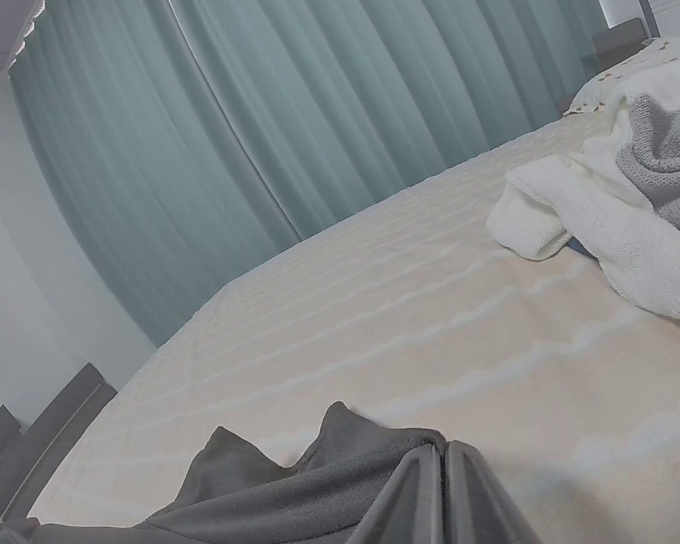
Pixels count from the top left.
Query: What's the camera depth reading for the spot at (318, 93), in meters?
Result: 1.34 m
Query: Find the distance between the spot at (213, 339) and the camera. In meters, please.
Result: 0.73 m
Query: Can you tell how far the spot at (318, 170) is from the camera, in meters?
Result: 1.49 m
Query: Give me the range from the camera to the spot at (351, 102). In meters, please.
Result: 1.31 m
Query: How far away from the viewer does the spot at (546, 270) sit, in meters?
Result: 0.23 m
Query: Report the depth value at the spot at (158, 341). In meters, please.
Result: 2.50 m
Query: Find the depth of the spot at (500, 256). In meters, please.
Result: 0.30 m
